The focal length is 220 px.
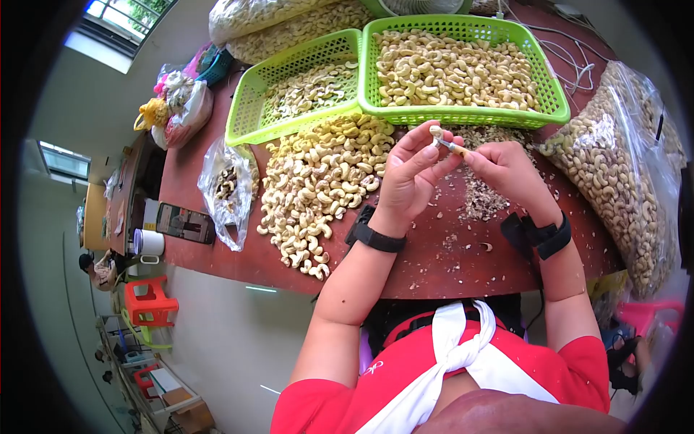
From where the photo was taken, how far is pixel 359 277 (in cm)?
29.0

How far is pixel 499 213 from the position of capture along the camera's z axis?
302mm

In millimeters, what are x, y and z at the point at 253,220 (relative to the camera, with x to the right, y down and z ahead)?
(-225, 5, 442)

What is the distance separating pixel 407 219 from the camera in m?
0.28

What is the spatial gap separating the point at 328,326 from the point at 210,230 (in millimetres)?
390

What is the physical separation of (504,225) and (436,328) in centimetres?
16.3

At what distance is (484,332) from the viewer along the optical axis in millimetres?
195

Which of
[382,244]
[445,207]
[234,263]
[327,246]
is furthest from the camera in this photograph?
[234,263]

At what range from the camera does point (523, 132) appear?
0.30m

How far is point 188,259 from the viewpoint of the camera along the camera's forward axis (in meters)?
0.51

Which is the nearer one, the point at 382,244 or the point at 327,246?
the point at 382,244

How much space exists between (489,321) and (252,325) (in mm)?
1148

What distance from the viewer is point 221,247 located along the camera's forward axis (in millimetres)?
469

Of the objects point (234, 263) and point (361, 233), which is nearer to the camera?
point (361, 233)

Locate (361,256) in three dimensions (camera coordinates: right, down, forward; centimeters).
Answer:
(0.5, 5.1, 29.0)

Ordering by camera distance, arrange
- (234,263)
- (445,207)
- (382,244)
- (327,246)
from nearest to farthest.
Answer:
1. (382,244)
2. (445,207)
3. (327,246)
4. (234,263)

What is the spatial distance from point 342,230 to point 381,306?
184 mm

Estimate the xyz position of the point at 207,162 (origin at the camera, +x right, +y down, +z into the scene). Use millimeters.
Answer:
(-315, -116, 381)

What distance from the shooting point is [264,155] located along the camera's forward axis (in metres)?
0.46

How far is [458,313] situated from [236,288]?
3.800ft

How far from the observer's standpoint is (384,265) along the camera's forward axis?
302 millimetres

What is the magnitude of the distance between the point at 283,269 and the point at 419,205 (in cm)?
27.9

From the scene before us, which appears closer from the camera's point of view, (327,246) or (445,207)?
(445,207)
